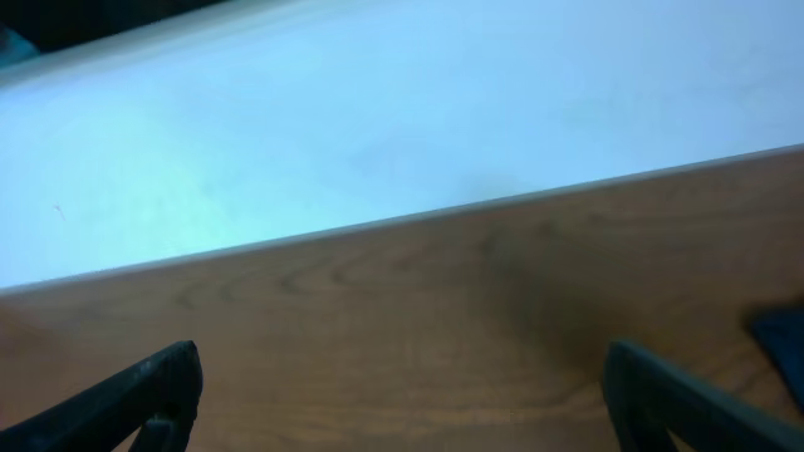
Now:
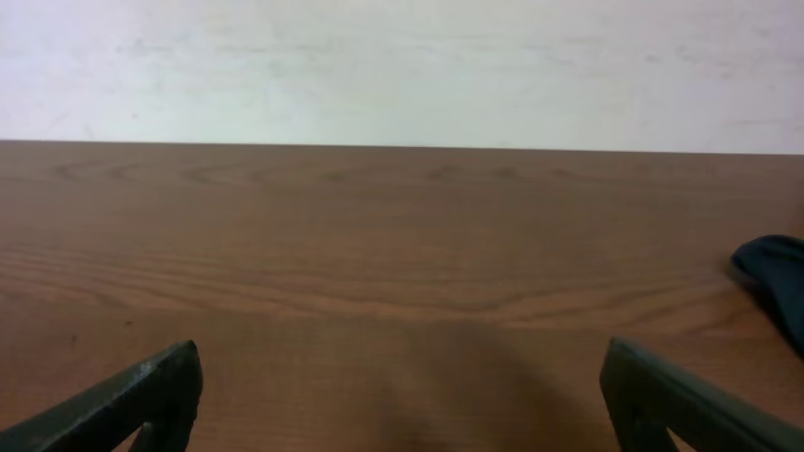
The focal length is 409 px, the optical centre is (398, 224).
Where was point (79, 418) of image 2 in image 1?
on the gripper
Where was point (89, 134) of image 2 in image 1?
[185, 252]
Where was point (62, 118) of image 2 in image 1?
[161, 246]
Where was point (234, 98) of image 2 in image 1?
[296, 207]
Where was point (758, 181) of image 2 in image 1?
[782, 193]
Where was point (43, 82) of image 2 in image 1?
[140, 226]
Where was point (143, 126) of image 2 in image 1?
[227, 239]
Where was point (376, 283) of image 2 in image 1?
[469, 388]
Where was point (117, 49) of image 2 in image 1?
[191, 194]
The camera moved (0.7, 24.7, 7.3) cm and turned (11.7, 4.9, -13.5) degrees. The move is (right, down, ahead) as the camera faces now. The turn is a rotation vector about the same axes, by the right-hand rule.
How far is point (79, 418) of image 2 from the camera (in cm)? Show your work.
Same point in image 1: it moves with the camera, so can't triangulate
Depth by eye ≈ 6.2 cm
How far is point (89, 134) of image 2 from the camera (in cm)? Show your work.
Same point in image 1: (185, 252)
Lens distortion: small
Without the rotation = (185, 252) rotated by (-11.7, -4.9, 13.5) degrees = (122, 282)
Shift in y = 282 − 134 = 148 px
Pixels from centre = 282 − 224 = 58 px
Depth = (focal length × move down − pixels from centre × move ahead) / shift = (409 × 24.7 − 58 × 7.3) / 148 = (10102.3 − 423.4) / 148 = 9678.9 / 148 = 65.4 cm
